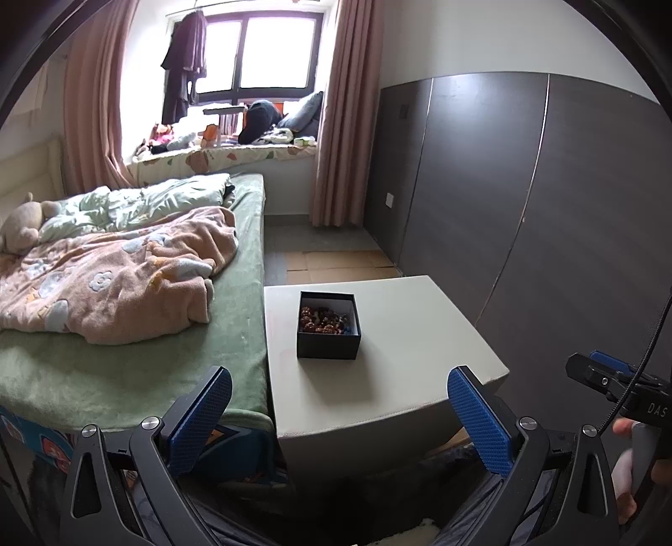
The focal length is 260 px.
- Work out how far the pale green quilt at (139, 206) is from the camera's viewpoint. Answer in a sentence.
- From the viewpoint of this photo, the pale green quilt at (139, 206) is 32.1 inches away.
- If I'm looking through this camera, how far away is the peach blanket at (125, 276)? Answer in a sentence.
- Seen from the camera, the peach blanket at (125, 276) lies at a depth of 16.3 inches.
- How far apart, point to point, are the peach blanket at (125, 276) and the black box at (329, 325)? Answer in a sentence.
- The direct distance between the peach blanket at (125, 276) and the black box at (329, 325) works out to 17.7 inches.
- What is the distance between the camera and the black box at (329, 325)? Answer in a sentence.
- Along the camera's viewing axis, the black box at (329, 325) is 17.9 inches out.
